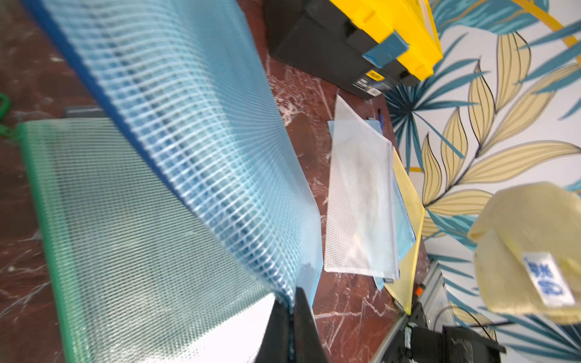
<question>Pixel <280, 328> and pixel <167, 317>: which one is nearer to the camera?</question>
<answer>pixel <280, 328></answer>
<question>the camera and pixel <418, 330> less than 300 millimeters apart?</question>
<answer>no</answer>
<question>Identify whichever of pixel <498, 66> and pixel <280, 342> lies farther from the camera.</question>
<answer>pixel <498, 66></answer>
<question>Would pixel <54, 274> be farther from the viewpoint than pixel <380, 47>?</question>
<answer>no</answer>
